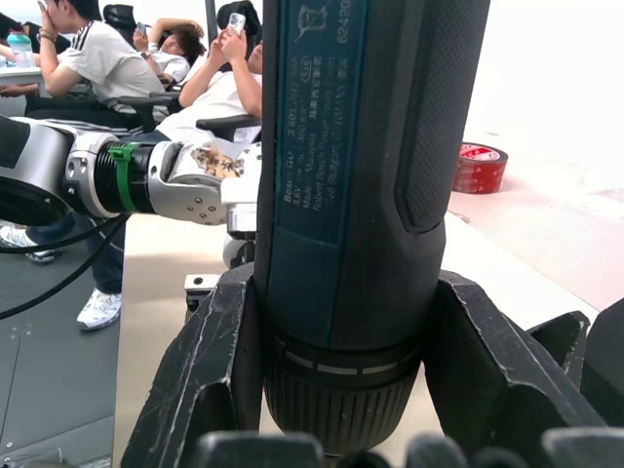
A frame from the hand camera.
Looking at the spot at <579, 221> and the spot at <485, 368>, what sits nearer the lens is the spot at <485, 368>.
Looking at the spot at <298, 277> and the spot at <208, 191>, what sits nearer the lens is the spot at <298, 277>.
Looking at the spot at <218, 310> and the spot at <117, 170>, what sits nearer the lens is the spot at <218, 310>.
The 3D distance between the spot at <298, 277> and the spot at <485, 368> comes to 3.4 cm.
